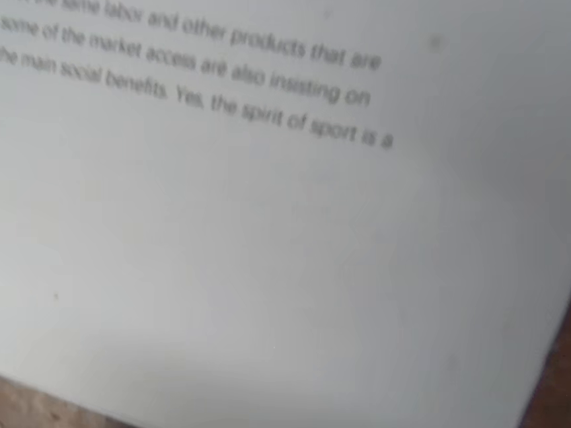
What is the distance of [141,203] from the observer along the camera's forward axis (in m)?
0.091

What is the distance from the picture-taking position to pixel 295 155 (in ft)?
0.312

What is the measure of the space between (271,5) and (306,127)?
0.076 feet

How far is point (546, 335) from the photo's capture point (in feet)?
0.321

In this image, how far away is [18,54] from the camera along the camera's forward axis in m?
0.091

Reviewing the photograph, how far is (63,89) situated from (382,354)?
0.272ft

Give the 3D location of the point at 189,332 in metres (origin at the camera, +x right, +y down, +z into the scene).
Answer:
(-0.020, 0.023, 0.090)

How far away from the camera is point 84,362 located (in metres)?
0.087

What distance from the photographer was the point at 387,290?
95mm

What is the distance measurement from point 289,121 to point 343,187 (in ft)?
0.053

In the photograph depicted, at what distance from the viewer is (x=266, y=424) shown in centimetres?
9.1

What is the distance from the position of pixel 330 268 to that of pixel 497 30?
4.9 cm

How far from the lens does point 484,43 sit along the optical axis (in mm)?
100

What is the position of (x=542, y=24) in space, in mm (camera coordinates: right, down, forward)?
(42, -30, 101)

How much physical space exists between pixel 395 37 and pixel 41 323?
0.291 feet

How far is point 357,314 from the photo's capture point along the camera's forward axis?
0.094 m

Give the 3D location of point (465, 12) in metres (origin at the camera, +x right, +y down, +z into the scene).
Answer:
(0.030, -0.033, 0.100)

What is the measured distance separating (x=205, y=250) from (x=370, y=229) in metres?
0.032
